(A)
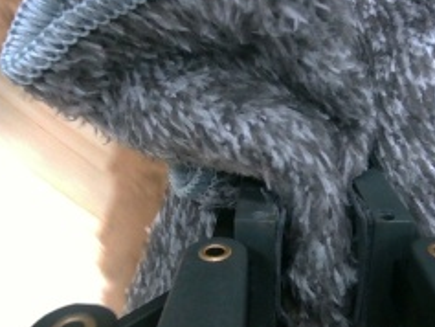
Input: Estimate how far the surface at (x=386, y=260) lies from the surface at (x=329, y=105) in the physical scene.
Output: From the surface at (x=329, y=105) to the surface at (x=386, y=260) it is 3.5 cm.
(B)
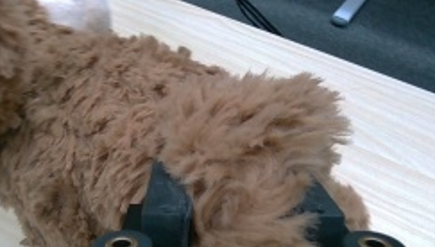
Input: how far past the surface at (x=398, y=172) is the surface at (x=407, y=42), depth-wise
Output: The depth of the surface at (x=407, y=42) exceeds that of the surface at (x=398, y=172) by 130.5 cm.
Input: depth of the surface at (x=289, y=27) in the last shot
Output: The depth of the surface at (x=289, y=27) in the last shot is 164.1 cm.
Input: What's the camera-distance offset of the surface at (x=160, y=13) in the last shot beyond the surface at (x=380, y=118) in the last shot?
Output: The surface at (x=160, y=13) in the last shot sits deeper in the scene than the surface at (x=380, y=118) in the last shot, by 9.0 cm.
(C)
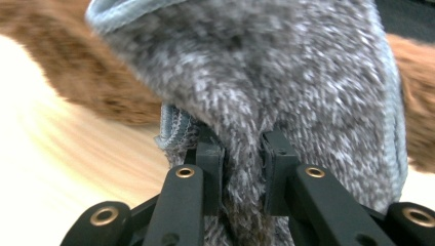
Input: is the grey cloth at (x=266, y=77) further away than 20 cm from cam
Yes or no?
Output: no
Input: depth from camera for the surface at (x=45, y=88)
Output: The surface at (x=45, y=88) has a depth from the camera of 23.3 cm.
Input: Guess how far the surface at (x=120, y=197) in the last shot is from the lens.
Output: The range from the camera to the surface at (x=120, y=197) in the last shot is 17.8 cm.
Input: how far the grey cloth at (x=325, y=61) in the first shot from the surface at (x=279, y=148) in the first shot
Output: The straight-line distance between the grey cloth at (x=325, y=61) in the first shot and the surface at (x=279, y=148) in the first shot is 2.2 cm.
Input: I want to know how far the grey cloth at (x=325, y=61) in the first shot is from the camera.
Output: The depth of the grey cloth at (x=325, y=61) in the first shot is 8.3 cm.
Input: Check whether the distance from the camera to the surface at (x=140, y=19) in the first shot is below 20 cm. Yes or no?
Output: yes
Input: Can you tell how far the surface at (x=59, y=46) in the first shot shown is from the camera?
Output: The surface at (x=59, y=46) in the first shot shown is at a depth of 8.5 cm.
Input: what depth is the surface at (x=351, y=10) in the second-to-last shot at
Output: The surface at (x=351, y=10) in the second-to-last shot appears at a camera distance of 171.3 cm.
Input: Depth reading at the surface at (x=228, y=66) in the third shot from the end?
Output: The camera is separated from the surface at (x=228, y=66) in the third shot from the end by 8.8 cm.
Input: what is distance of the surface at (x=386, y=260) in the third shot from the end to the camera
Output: The surface at (x=386, y=260) in the third shot from the end lies at roughly 7.3 cm from the camera.
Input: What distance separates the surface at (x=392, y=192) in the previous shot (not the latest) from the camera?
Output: The surface at (x=392, y=192) in the previous shot (not the latest) is at a depth of 33.6 cm.
